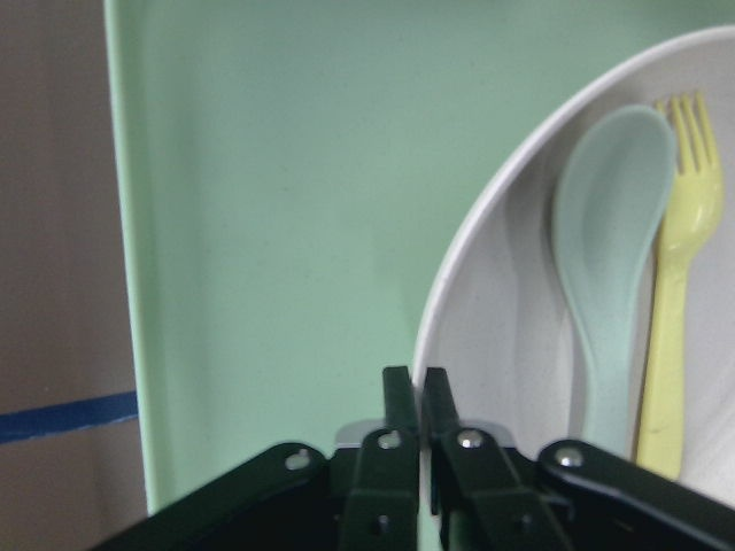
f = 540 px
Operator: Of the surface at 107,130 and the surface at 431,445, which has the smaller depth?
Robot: The surface at 431,445
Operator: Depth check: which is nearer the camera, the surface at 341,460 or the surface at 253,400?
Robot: The surface at 341,460
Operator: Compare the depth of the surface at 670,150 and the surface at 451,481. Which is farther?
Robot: The surface at 670,150
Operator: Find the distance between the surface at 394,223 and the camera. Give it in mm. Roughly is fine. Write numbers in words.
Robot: One hundred eighty-two millimetres
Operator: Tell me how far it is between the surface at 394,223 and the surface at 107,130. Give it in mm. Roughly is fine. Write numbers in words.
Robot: Ninety millimetres
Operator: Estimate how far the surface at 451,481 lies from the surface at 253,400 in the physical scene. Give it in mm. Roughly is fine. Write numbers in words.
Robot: Ninety-eight millimetres
